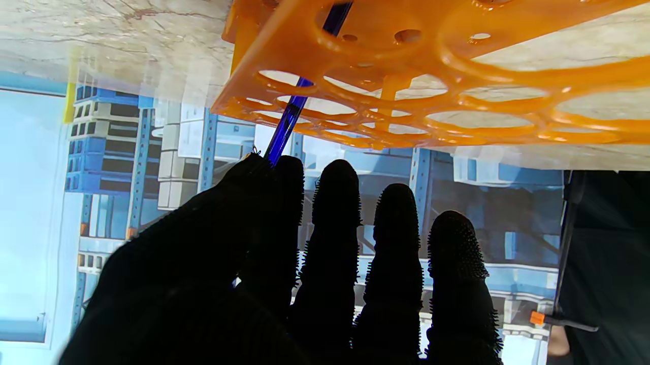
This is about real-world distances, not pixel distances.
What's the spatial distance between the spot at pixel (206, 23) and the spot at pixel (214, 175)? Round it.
0.33 meters.
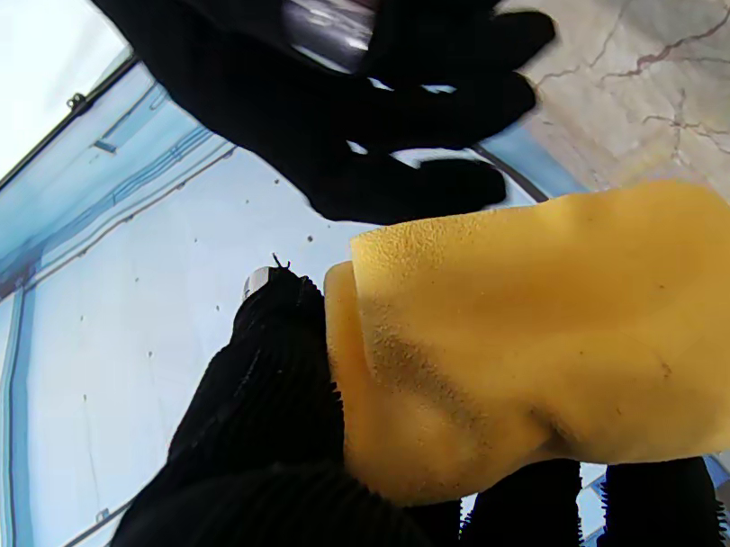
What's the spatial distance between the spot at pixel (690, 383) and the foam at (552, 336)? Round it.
0.02 meters.
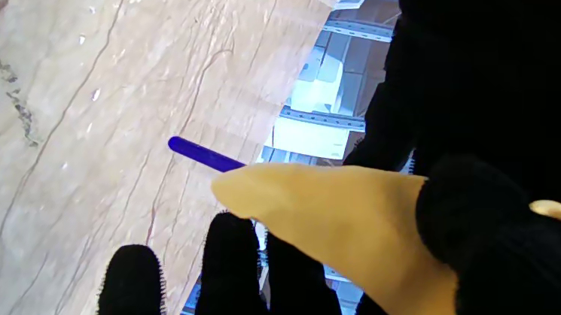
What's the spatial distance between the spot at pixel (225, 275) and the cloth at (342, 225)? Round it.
0.05 meters.
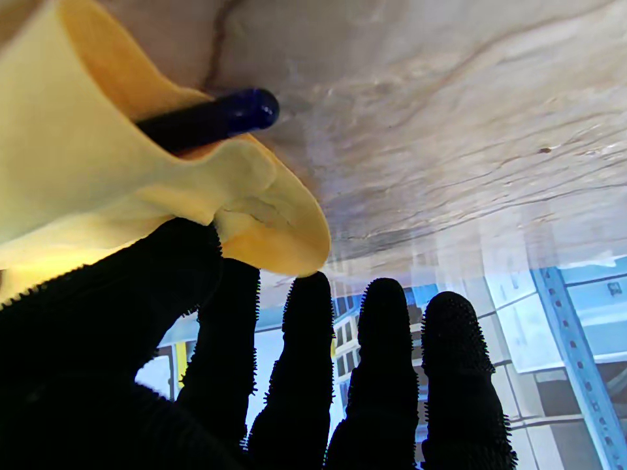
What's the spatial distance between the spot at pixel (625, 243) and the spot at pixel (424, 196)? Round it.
0.23 meters.
